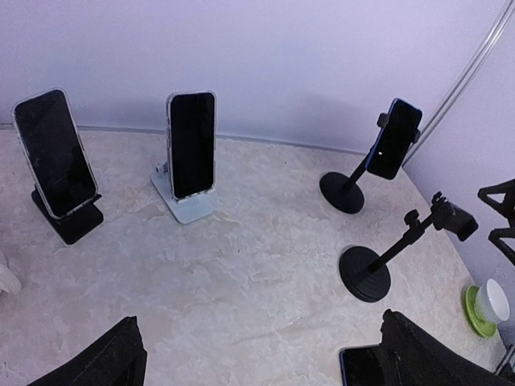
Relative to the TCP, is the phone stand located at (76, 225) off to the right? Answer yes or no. no
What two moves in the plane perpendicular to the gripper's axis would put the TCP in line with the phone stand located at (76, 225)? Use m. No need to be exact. left: 0.25, down: 0.10
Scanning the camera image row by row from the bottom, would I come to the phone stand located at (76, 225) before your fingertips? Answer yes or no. no
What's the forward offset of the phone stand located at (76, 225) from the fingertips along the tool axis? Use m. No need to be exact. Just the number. 0.22
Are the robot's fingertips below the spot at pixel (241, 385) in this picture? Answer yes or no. no
